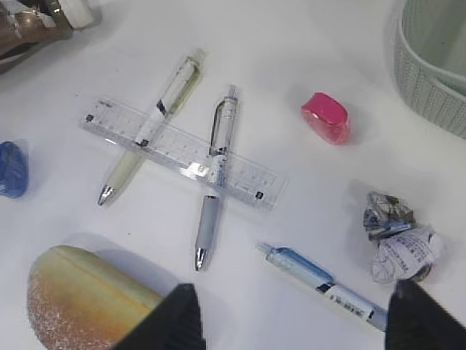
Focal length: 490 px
Sideways and up-down adjustment to point the claw at the bread at column 88, row 302? No need to be exact.
122 mm left, 114 mm down.
Sideways distance, fingertips to the blue-tipped pen at column 323, row 285? No need to be exact.
27 mm right.
Forward distance along the approach axis, fingertips to the blue-tipped pen at column 323, row 285? No need to be exact.
About 190 mm.
Would a 330 mm advance of the TCP along its approach vector fall short of the bread at column 88, row 302? Yes or no?
No.
